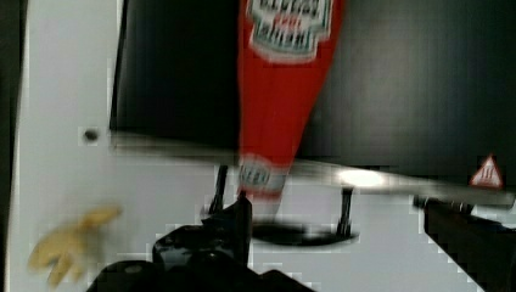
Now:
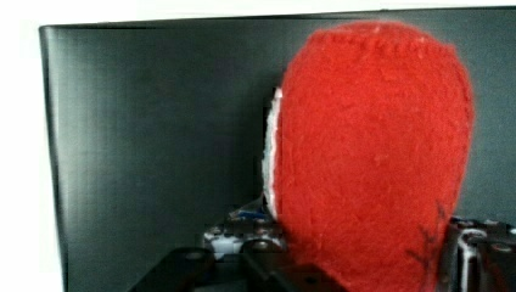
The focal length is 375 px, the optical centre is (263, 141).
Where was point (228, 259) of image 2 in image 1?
on the gripper
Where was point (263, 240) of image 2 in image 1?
on the gripper
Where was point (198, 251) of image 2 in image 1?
on the gripper
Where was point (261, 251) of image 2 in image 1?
on the gripper
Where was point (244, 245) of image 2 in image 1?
on the gripper
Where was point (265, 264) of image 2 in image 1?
on the gripper
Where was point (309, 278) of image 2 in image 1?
on the gripper
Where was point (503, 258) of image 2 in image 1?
on the gripper
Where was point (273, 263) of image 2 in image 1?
on the gripper
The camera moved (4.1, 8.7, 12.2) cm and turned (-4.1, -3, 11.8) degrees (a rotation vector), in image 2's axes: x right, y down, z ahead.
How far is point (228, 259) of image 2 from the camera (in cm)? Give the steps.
Match in image 1: it moves with the camera, so can't triangulate
Depth by eye ≈ 11.0 cm
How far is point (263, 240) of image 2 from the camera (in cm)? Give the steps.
Match in image 1: it moves with the camera, so can't triangulate
Depth by eye ≈ 11.5 cm
